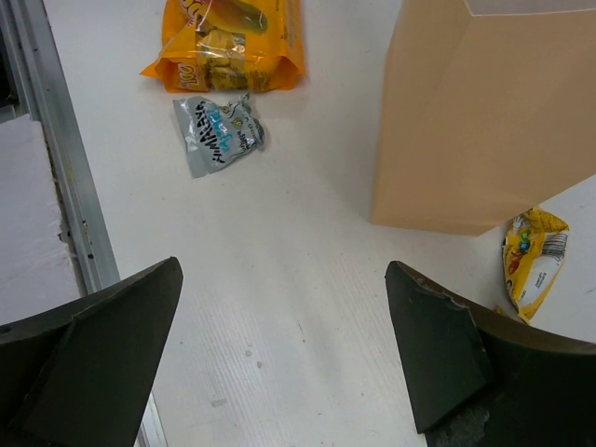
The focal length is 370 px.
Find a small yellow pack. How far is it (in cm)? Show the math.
Position in the image: (531, 255)
Edges: (509, 299), (551, 214)
Apparent span = √((551 - 509)² + (299 - 214)²) = 95 px
Actual span ≈ 8.8 cm
Depth = focal length · actual span / apparent span = 370 · 8.8 / 95 = 34.3 cm
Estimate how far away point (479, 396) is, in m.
0.076
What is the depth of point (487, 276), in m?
0.359
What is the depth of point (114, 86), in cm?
43.5
